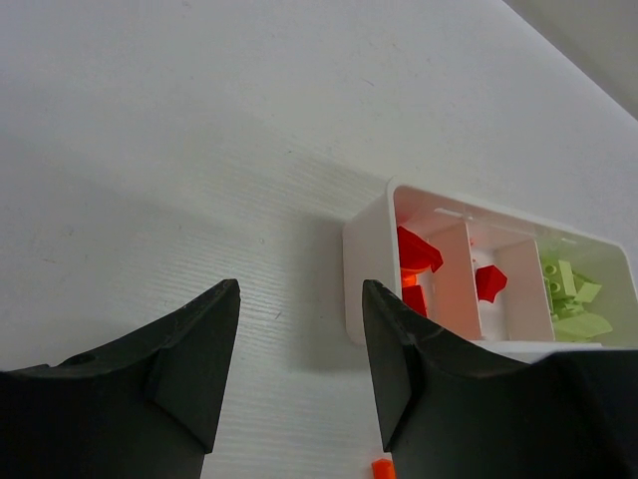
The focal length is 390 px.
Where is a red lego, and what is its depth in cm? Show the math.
Pixel: (490, 278)
Edge pixels: (491, 265), (491, 301)
Span in the image = 301 - 265 = 36 px
Actual span ≈ 2.9 cm
Distance = focal length * actual span / span in the image = 390 * 2.9 / 36 = 31.4 cm
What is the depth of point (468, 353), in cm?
7.8
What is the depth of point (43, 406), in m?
0.05
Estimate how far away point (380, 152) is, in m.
0.31
